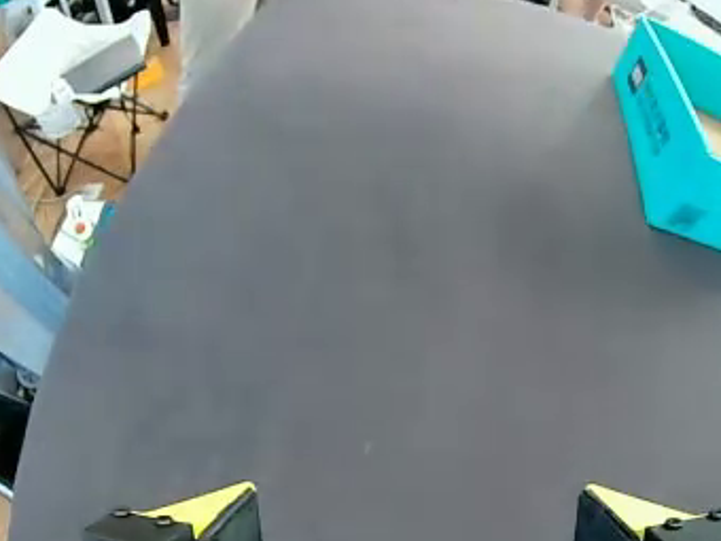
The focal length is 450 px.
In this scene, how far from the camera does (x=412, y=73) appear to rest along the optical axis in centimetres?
61.1

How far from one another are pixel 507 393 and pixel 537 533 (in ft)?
0.426

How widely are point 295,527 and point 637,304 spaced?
1.353 ft

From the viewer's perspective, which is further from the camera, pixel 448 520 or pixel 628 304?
pixel 628 304

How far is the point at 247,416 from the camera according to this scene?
1.185ft

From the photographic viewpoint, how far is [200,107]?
1.877 ft

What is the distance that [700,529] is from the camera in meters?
0.055

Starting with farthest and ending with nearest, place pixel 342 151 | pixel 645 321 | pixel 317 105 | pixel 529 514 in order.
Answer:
1. pixel 317 105
2. pixel 342 151
3. pixel 645 321
4. pixel 529 514

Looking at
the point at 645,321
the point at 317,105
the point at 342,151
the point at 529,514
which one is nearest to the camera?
the point at 529,514

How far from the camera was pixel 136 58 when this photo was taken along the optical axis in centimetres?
130.3

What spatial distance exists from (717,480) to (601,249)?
0.296m

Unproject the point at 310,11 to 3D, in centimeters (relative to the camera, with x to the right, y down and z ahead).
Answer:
(-10.5, -47.6, 72.0)

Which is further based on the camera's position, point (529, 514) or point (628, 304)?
point (628, 304)

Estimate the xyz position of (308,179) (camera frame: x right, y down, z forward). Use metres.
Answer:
(-0.060, -0.104, 0.498)

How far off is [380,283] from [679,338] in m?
0.338

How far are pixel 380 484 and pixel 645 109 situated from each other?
0.593m

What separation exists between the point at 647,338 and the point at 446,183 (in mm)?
283

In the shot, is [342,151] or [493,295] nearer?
[493,295]

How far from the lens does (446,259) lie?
0.443 m

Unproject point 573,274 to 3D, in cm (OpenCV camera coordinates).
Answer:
(22.5, 0.0, 43.8)

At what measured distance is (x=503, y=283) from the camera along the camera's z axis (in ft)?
1.413

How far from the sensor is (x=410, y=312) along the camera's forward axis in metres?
0.413

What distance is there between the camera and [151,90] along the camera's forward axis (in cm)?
179.0
